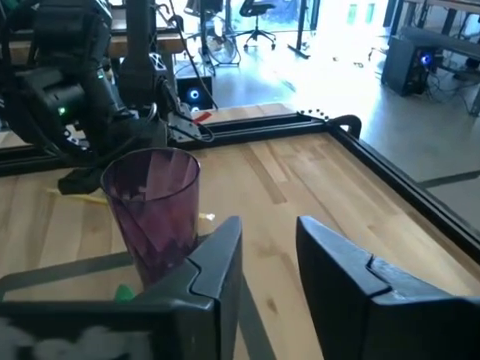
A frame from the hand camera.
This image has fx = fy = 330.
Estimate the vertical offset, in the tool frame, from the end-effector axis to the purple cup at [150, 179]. 0.065 metres down
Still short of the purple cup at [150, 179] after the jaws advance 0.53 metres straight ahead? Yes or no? no
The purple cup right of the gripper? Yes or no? no
